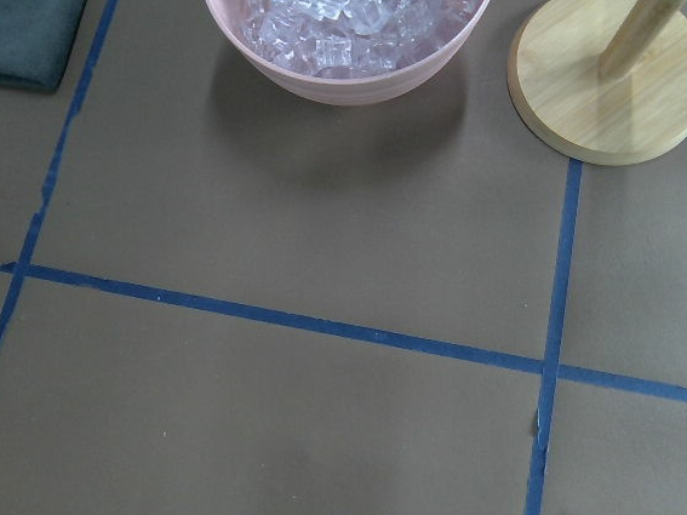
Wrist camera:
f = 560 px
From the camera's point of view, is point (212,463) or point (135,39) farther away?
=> Point (135,39)
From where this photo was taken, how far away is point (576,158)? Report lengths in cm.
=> 42.2 cm
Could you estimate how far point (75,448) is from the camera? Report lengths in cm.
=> 40.2 cm
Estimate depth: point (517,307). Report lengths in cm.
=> 40.3 cm
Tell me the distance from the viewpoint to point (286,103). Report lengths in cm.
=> 45.0 cm
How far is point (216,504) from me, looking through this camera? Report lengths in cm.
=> 38.8 cm
